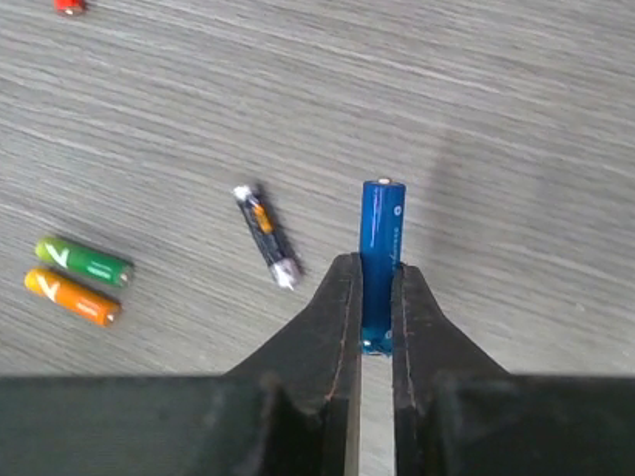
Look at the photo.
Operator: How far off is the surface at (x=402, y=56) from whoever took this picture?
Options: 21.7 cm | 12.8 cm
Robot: 21.7 cm
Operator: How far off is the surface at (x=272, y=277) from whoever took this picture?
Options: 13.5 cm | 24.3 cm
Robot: 24.3 cm
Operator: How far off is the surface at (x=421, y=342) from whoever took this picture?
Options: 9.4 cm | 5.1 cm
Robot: 9.4 cm
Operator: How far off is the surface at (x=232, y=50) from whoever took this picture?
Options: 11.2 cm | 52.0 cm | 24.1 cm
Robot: 24.1 cm
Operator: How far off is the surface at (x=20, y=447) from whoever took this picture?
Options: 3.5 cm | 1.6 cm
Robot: 3.5 cm
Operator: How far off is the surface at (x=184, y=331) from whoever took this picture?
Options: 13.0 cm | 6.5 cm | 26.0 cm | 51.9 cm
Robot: 26.0 cm
